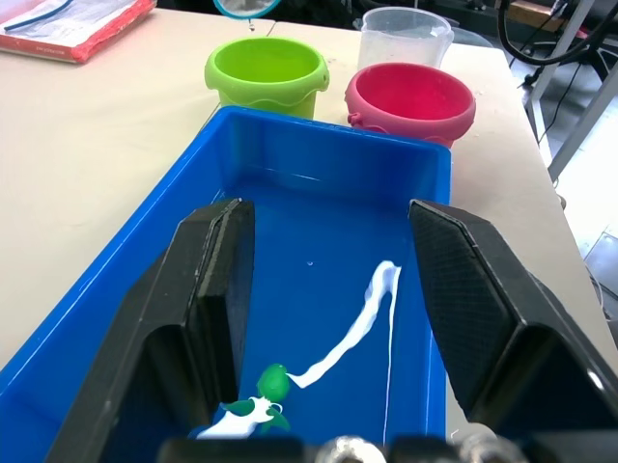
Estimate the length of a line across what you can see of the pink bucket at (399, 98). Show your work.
Real size ≈ 11.1 cm
Edge pixels: (348, 87), (474, 114)
Apparent size = √((474 − 348)² + (114 − 87)²) = 129 px
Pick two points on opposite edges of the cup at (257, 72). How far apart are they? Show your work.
Real size ≈ 11.2 cm
Edge pixels: (206, 64), (328, 83)
Apparent size = √((328 − 206)² + (83 − 64)²) = 123 px
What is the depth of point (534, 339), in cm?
5.7
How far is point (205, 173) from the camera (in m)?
0.29
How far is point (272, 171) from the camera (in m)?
0.34
